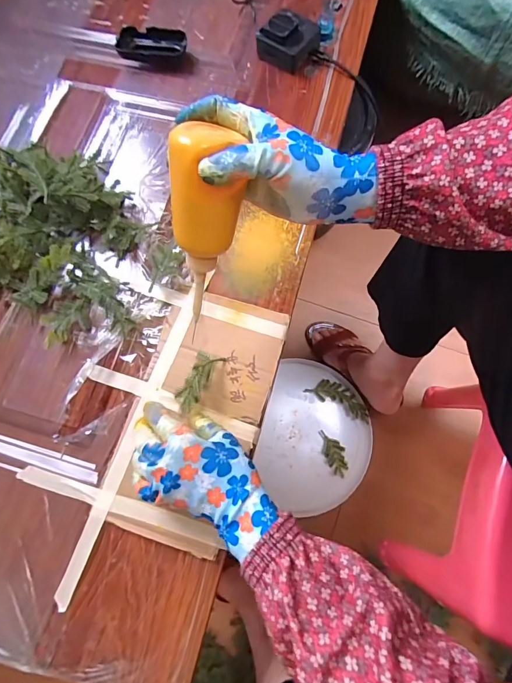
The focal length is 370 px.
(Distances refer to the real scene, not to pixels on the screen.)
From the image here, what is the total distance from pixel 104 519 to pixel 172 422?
0.528 feet

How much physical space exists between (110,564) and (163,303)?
306mm

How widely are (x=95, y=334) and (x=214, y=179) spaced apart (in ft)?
0.951

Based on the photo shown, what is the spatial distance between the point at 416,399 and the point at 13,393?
2.340ft

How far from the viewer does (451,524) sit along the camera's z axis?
28.45 inches

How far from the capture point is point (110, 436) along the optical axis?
17.77 inches

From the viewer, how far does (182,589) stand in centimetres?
39.9

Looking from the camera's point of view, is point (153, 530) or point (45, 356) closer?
point (153, 530)

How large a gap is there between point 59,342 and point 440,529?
29.58 inches

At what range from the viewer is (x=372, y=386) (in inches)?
26.68

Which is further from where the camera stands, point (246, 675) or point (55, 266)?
point (246, 675)

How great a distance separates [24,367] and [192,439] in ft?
0.883

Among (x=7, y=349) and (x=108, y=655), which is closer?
(x=108, y=655)

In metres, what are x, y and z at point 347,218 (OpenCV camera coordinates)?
(0.079, -0.106, 0.320)

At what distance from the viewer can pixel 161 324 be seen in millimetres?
482

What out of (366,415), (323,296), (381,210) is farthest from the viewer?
(323,296)

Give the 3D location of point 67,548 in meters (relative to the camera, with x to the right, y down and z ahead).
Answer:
(-0.211, 0.232, 0.421)

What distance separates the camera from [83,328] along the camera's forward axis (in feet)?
1.577

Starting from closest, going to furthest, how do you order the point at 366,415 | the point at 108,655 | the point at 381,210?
the point at 381,210 → the point at 108,655 → the point at 366,415

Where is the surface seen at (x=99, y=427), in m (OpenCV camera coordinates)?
(-0.190, 0.104, 0.454)

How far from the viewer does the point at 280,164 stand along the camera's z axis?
0.269m

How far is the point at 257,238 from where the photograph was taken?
50.9cm

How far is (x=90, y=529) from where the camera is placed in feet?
1.369
